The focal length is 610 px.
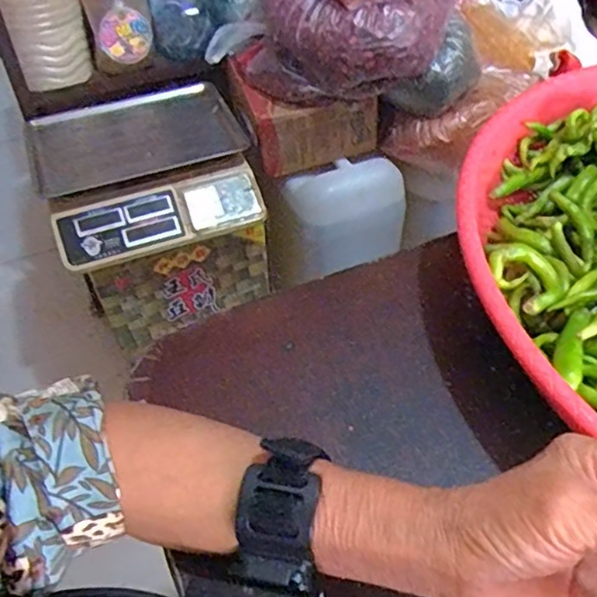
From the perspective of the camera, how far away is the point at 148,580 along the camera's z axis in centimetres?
95.6

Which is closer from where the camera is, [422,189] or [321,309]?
[321,309]

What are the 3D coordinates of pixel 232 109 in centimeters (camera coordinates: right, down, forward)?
(-11.2, -32.3, 104.7)

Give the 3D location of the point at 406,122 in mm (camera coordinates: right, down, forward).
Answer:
(192, -312, 1089)

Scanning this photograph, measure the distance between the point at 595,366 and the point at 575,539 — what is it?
0.155 meters

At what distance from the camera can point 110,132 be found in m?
1.018

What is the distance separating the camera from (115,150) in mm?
1033

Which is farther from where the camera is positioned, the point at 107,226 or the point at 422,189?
the point at 422,189

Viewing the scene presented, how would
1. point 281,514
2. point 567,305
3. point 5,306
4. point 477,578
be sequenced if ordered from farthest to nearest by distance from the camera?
point 5,306 → point 567,305 → point 281,514 → point 477,578

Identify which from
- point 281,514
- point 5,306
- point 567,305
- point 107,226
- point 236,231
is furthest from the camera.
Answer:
point 5,306

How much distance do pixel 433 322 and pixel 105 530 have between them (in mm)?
245

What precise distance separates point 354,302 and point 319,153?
68.1cm

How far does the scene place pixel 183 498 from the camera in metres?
0.290

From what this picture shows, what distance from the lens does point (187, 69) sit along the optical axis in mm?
1119

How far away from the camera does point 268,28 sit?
3.321 feet

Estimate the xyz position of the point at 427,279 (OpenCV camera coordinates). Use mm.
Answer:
(94, -14, 445)

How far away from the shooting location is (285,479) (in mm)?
277

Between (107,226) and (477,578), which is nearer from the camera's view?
(477,578)

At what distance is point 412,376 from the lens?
40.3 centimetres

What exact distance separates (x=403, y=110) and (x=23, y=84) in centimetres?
68.3

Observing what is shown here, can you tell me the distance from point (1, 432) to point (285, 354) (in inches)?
7.50

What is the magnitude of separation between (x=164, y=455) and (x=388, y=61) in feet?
2.594

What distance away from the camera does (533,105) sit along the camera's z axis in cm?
51.6
